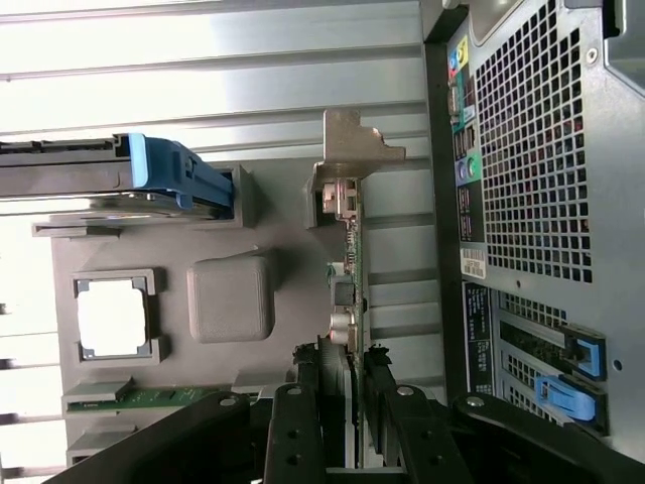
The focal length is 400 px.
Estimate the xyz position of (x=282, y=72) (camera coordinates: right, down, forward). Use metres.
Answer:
(-0.027, -0.123, 0.278)

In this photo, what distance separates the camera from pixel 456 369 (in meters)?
0.272

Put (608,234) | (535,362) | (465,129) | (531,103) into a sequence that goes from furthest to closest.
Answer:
(465,129), (535,362), (531,103), (608,234)

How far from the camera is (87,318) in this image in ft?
0.854

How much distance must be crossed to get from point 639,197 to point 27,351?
0.363 metres

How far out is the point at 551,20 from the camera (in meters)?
0.154

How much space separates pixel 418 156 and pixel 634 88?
6.51 inches

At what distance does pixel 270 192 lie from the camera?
27.7cm

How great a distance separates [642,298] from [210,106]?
0.868 ft

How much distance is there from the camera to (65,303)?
0.274 meters

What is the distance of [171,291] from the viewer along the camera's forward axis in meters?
0.278

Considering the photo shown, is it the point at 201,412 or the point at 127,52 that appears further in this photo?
the point at 127,52

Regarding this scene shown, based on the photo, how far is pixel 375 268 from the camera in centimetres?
28.5

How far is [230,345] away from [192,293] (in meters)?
0.152

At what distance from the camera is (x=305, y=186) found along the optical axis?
10.47 inches

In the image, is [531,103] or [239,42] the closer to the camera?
[531,103]

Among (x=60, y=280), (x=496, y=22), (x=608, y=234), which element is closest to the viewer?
(x=608, y=234)

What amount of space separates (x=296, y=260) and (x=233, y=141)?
9.5 cm

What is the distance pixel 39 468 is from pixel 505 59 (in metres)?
0.404

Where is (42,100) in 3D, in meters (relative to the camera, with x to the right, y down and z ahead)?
(-0.199, -0.105, 0.280)

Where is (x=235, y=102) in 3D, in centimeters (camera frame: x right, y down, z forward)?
(-6.1, -10.2, 27.9)

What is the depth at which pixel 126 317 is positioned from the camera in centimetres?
26.2

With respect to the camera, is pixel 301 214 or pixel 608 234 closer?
pixel 608 234
